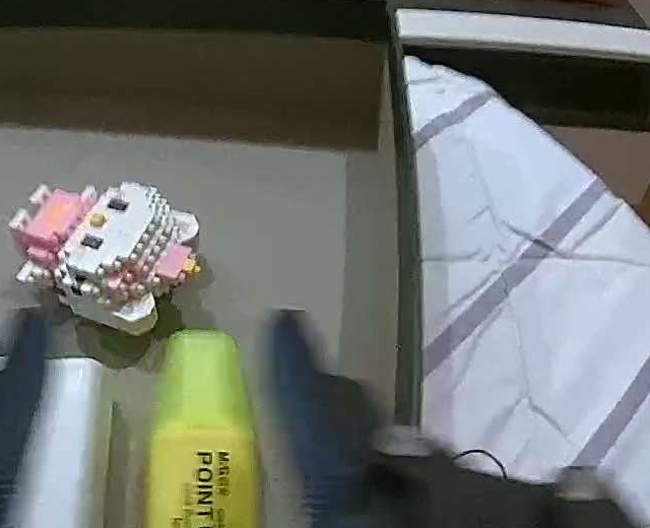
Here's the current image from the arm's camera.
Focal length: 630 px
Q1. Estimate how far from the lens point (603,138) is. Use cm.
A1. It's roughly 100.5 cm from the lens.

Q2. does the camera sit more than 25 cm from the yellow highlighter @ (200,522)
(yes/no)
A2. no

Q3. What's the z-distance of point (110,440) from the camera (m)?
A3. Around 0.151 m.

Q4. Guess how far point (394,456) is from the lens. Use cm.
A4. That's 8.6 cm.

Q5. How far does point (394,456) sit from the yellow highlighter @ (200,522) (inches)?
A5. They're about 2.8 in apart.

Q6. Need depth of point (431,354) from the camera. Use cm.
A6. About 18.8 cm.

